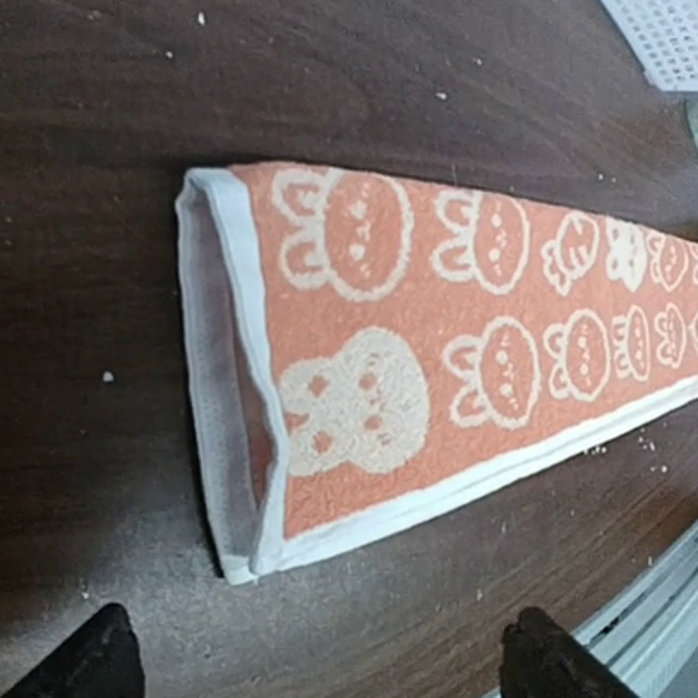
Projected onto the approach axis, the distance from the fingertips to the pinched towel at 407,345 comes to 12.6 cm.
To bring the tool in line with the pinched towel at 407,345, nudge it right.
